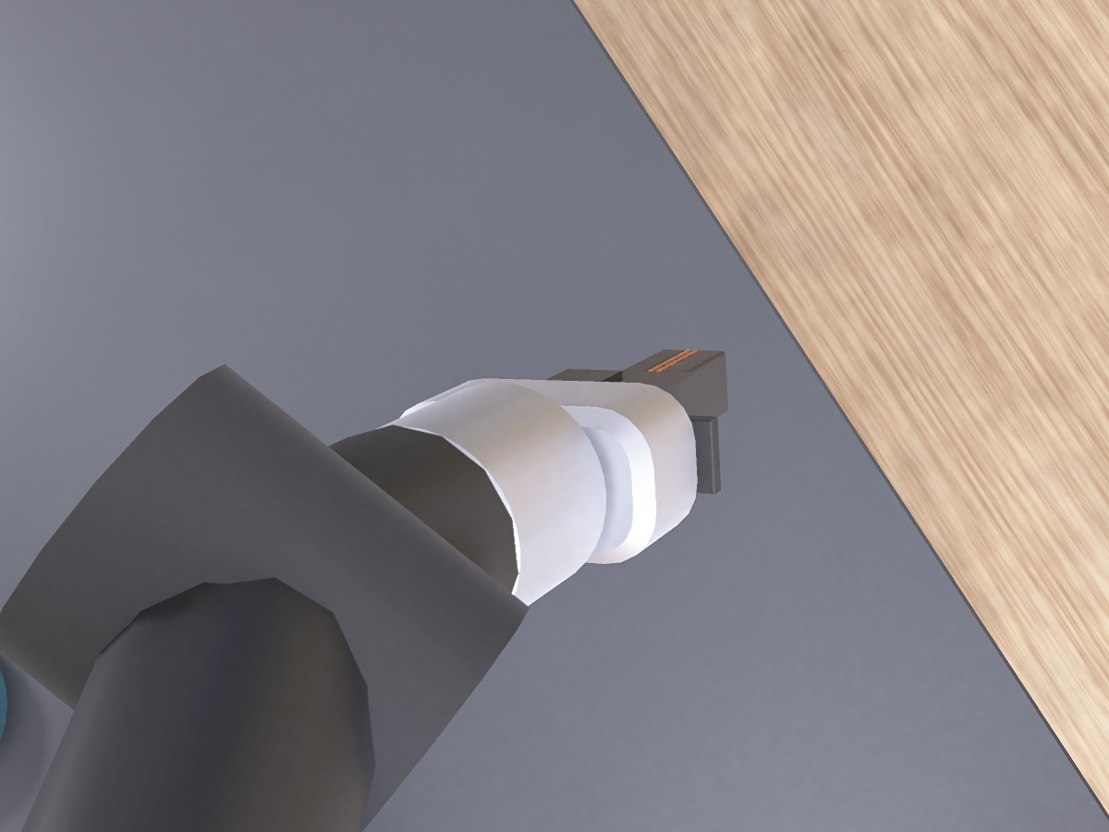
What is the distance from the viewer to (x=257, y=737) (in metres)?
0.397

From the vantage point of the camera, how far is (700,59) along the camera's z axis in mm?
1959

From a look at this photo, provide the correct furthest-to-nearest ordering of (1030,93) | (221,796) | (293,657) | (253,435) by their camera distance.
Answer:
(1030,93) → (253,435) → (293,657) → (221,796)

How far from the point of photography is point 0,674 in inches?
40.11

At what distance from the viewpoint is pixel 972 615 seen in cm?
102.2

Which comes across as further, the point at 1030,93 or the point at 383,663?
the point at 1030,93

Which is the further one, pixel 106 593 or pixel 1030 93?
pixel 1030 93

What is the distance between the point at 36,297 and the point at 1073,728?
1.259 meters

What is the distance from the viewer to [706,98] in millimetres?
1959

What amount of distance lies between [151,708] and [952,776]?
69.4cm

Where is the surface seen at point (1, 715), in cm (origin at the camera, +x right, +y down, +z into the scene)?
(-27.5, 14.9, 101.2)

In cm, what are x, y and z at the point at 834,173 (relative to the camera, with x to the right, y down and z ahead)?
(26.9, -23.3, 195.9)

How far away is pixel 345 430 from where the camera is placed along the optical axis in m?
1.022

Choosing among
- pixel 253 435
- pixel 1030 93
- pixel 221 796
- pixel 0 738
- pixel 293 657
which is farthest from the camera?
pixel 1030 93

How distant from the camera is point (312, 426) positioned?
3.352 feet

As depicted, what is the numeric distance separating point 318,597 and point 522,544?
0.099m

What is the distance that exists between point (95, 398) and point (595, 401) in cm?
49.5

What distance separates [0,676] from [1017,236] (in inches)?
48.21

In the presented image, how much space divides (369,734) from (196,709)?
48 millimetres

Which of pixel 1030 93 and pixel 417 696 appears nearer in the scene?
pixel 417 696

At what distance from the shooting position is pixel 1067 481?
6.427 feet

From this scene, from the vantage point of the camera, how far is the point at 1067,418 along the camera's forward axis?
6.427 feet

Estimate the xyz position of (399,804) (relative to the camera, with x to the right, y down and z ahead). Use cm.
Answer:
(-7.8, 19.5, 102.2)
